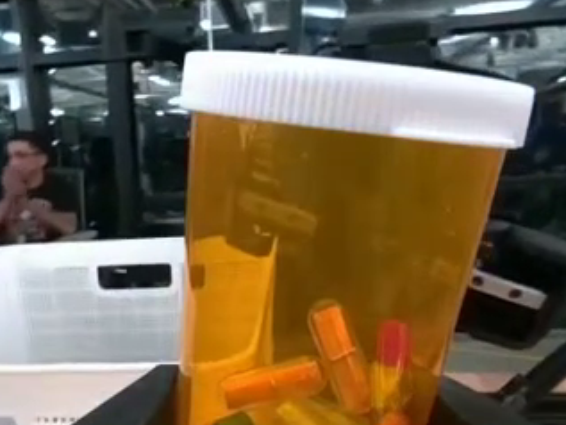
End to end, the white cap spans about 4 centimetres.
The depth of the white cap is 7 centimetres.
